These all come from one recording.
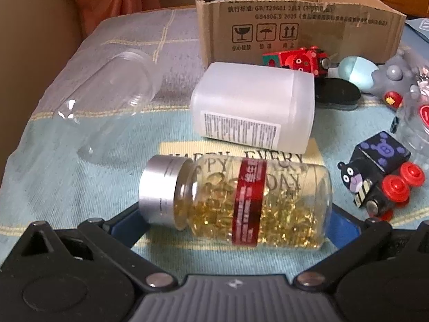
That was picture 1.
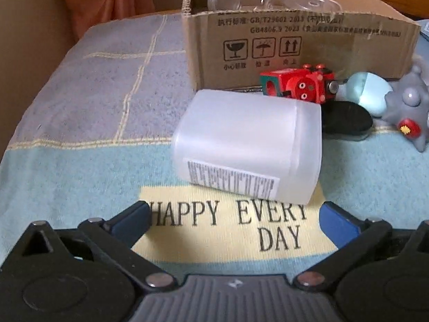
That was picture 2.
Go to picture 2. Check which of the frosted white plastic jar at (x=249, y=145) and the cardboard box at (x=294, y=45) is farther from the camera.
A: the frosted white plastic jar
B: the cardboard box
B

